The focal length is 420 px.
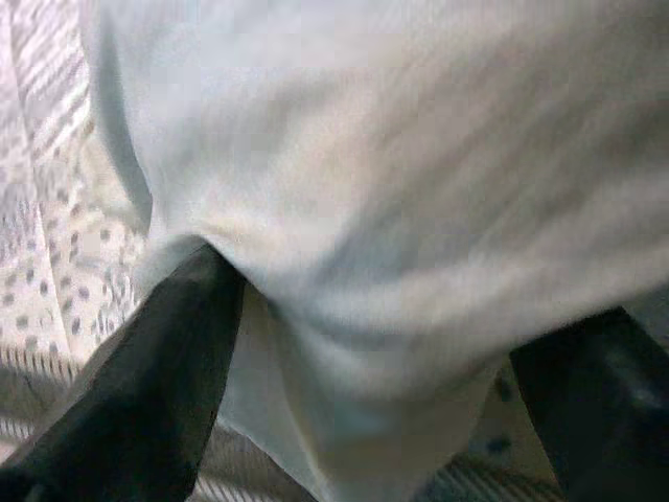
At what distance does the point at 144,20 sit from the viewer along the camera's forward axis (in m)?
0.098

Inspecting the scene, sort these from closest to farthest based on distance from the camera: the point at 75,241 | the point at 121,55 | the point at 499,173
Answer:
the point at 499,173
the point at 121,55
the point at 75,241

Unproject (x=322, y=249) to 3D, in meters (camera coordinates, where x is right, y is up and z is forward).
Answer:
(-0.002, 0.000, 0.063)

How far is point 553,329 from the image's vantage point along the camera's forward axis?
2.42 inches

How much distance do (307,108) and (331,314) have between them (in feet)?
0.103

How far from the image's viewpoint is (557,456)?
0.233 ft

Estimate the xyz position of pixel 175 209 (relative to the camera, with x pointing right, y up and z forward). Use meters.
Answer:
(-0.035, 0.008, 0.094)

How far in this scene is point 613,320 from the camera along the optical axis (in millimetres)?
61

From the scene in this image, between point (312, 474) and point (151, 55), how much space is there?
0.358ft

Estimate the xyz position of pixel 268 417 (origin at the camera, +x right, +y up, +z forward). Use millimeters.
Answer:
(-17, -43, 107)

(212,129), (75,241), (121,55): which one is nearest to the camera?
(212,129)

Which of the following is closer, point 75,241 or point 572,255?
point 572,255

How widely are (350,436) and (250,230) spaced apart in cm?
5.1

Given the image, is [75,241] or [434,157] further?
[75,241]

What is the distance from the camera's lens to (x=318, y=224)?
0.064 meters

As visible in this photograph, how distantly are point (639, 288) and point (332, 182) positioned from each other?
0.044m

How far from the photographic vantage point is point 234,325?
8.3 centimetres

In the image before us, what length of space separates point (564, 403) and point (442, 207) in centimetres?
3.9

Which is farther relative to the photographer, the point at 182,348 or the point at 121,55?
the point at 121,55

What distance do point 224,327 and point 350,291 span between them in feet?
0.086

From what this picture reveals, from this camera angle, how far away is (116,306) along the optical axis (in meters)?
0.228

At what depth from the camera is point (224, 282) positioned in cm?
7.4

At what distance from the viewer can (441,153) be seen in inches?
2.20
